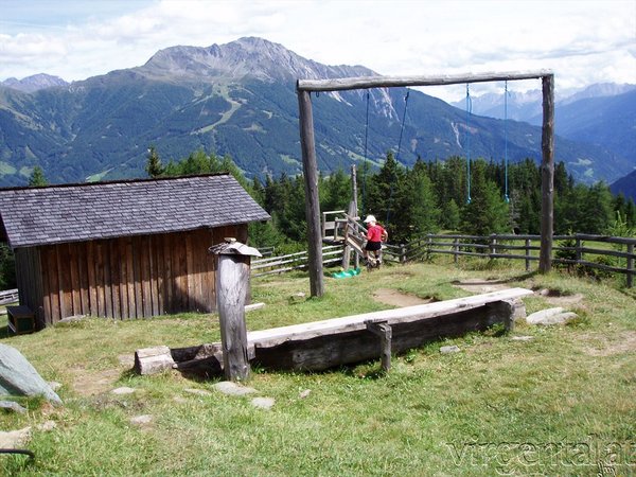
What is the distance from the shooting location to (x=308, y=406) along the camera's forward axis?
26.6 feet

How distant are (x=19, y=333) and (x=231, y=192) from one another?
7.20 metres

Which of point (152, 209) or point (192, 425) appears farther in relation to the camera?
point (152, 209)

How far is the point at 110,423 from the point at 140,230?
10.8m

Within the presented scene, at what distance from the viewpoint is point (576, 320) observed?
11055 millimetres

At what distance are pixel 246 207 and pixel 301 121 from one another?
5.04 m

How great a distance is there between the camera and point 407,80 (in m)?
14.3

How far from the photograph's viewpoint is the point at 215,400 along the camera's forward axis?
7828mm

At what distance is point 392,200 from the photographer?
203 feet

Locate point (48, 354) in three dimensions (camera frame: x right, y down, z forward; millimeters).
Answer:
(-5133, 2208, 11836)

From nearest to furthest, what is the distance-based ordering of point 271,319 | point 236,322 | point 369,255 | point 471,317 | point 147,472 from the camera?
1. point 147,472
2. point 236,322
3. point 471,317
4. point 271,319
5. point 369,255

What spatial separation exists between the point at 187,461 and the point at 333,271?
2320 centimetres

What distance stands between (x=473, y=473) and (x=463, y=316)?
5402mm

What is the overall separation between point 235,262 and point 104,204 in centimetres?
985

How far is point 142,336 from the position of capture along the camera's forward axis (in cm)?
1291

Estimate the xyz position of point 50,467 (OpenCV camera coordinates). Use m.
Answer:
(-2.36, 2.02, 5.48)

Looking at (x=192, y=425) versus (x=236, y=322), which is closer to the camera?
(x=192, y=425)

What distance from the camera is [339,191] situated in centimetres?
6962

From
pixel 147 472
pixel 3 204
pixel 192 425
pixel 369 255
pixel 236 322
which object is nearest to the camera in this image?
pixel 147 472

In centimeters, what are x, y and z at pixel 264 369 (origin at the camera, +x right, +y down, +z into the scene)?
(-82, 201, 955)

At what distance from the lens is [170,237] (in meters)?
17.6

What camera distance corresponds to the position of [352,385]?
29.7 ft

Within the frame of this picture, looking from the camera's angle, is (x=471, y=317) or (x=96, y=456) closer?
(x=96, y=456)
